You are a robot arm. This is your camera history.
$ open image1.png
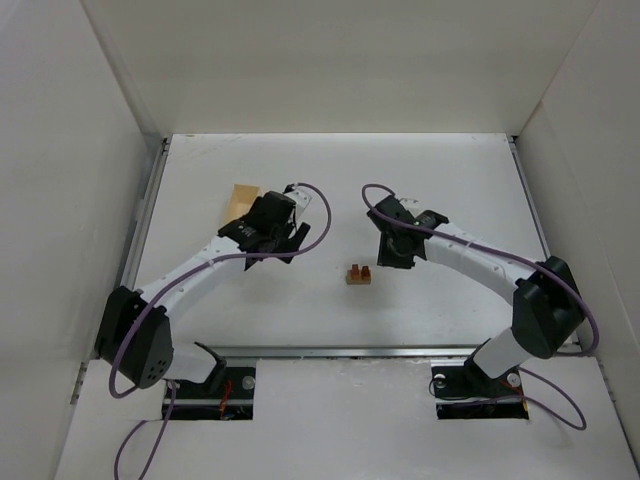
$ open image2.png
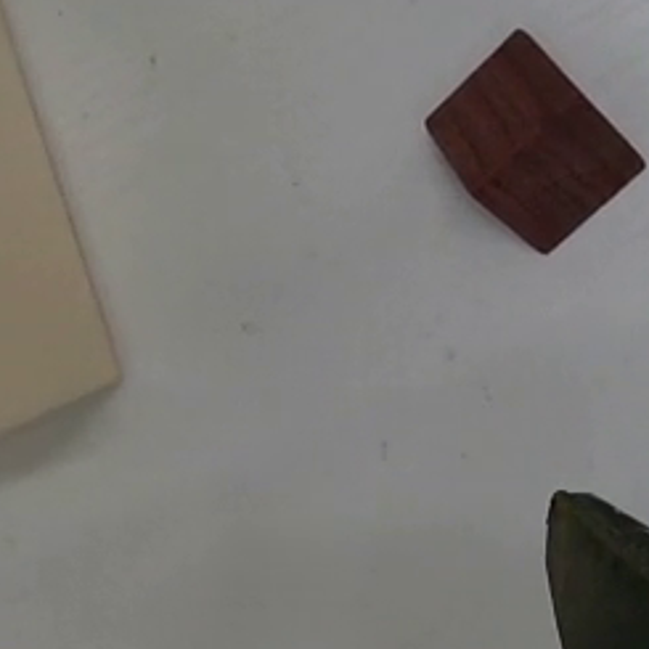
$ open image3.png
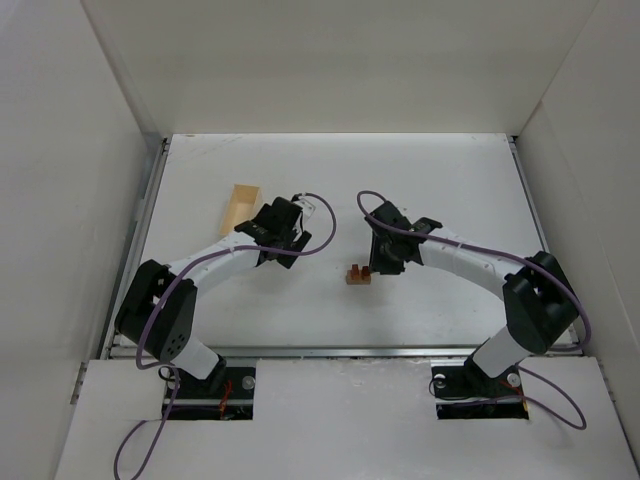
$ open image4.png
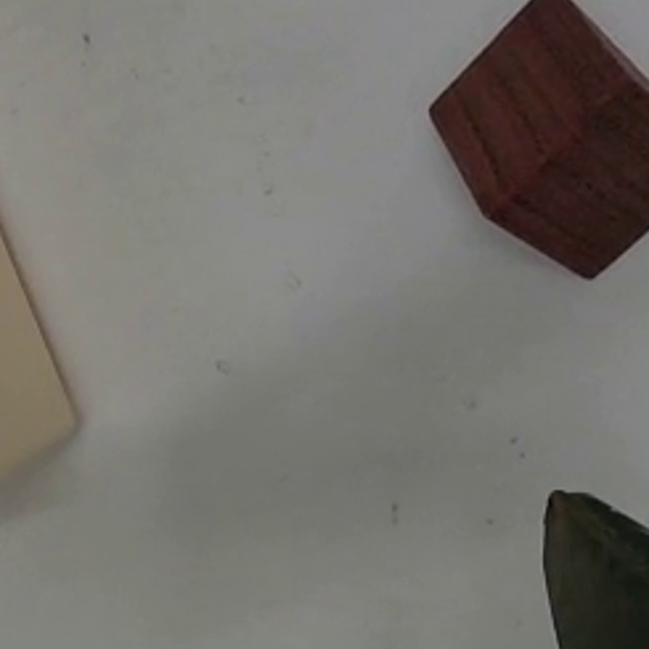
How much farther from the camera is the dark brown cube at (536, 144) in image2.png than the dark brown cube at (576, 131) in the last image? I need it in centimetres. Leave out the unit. 5.7
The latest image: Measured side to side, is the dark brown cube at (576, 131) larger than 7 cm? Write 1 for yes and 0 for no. 0
